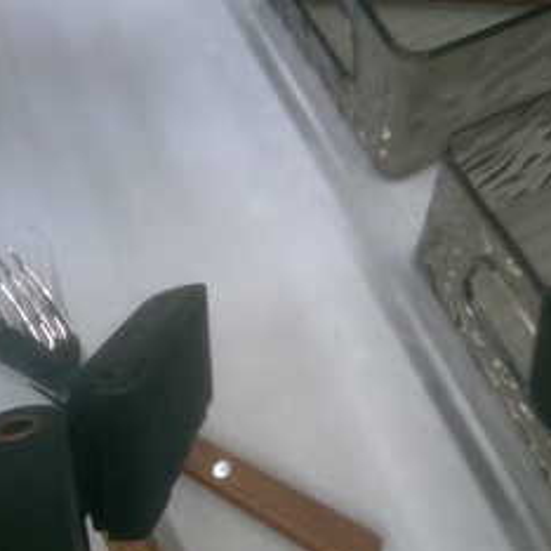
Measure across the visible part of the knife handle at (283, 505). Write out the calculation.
Real size ≈ 1.5 cm
Edges: (271, 528), (293, 489)
Size in pixels = √((293 - 271)² + (528 - 489)²) = 45 px
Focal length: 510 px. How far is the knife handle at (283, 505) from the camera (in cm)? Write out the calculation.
Depth = focal length × real size / size in pixels = 510 × 1.5 / 45 = 17.0 cm
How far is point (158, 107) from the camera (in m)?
0.259
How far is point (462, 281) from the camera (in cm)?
18.2
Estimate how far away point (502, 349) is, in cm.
17.7
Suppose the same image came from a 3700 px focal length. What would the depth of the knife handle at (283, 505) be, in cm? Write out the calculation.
Depth = focal length × real size / size in pixels = 3700 × 1.5 / 45 = 123.3 cm
